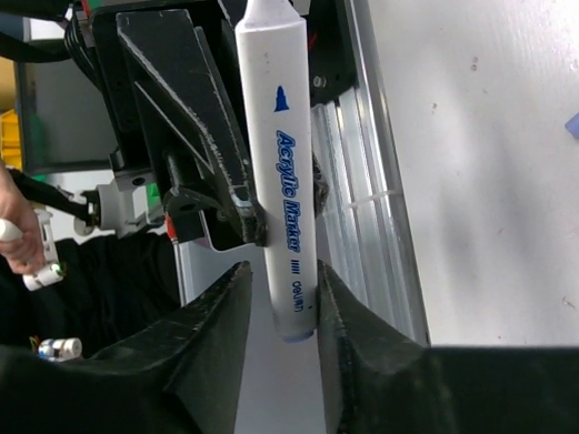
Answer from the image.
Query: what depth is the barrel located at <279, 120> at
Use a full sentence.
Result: Seen from the camera, the barrel located at <279, 120> lies at a depth of 9.9cm.
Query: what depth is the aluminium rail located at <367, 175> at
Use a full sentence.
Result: Seen from the camera, the aluminium rail located at <367, 175> lies at a depth of 38.6cm.
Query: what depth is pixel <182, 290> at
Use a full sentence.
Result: Seen from the camera, pixel <182, 290> lies at a depth of 82.5cm.
